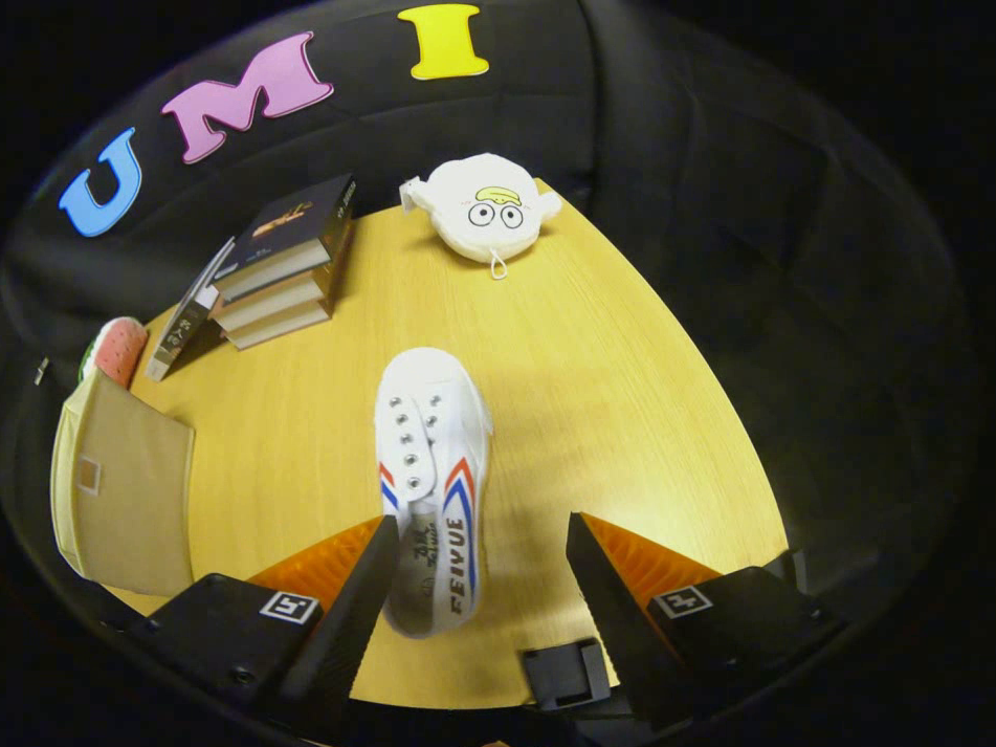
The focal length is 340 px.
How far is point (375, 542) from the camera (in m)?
0.119
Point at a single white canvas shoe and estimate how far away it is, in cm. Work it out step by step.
Position in the image: (434, 471)
Endpoints: (380, 492), (481, 492)
Size in pixels = 481 - 380 = 101 px
Actual size ≈ 6.6 cm
Depth = focal length * actual size / size in pixels = 340 * 6.6 / 101 = 22.2 cm
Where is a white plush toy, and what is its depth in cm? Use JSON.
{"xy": [484, 210], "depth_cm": 34.3}
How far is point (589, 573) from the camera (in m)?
0.111
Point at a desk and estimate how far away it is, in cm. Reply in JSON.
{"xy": [601, 398], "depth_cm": 28.0}
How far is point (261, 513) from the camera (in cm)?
27.2
